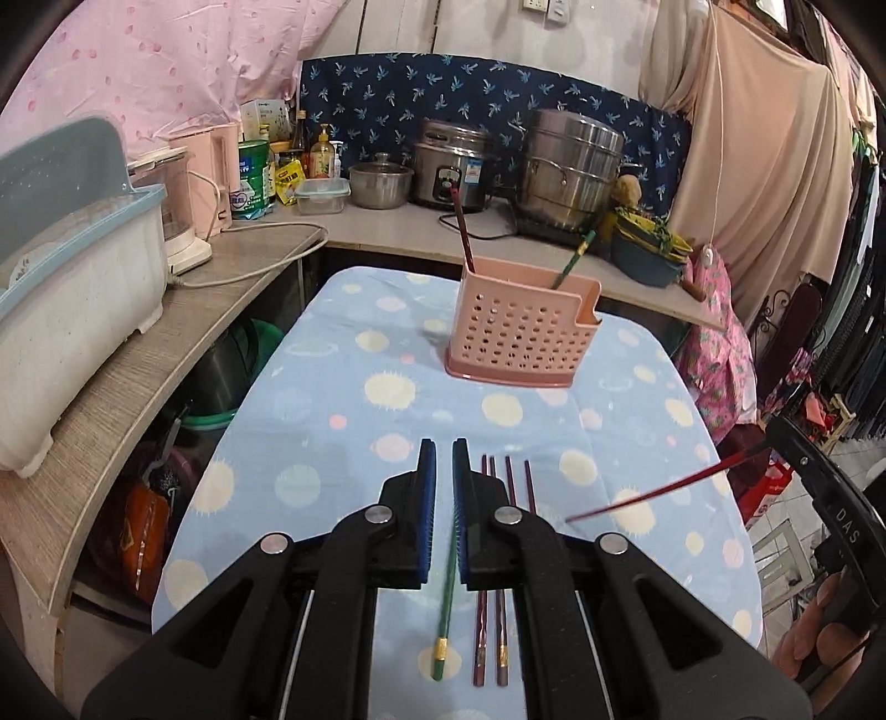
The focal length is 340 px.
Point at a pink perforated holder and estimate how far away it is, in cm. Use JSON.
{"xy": [521, 338], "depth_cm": 40.4}
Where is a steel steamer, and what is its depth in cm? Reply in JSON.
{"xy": [571, 172], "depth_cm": 71.1}
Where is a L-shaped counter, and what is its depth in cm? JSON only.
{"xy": [166, 310], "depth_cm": 36.9}
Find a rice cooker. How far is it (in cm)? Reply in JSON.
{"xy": [449, 172], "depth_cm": 83.1}
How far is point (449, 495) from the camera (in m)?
0.310
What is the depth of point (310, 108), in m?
0.942
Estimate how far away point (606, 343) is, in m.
0.571
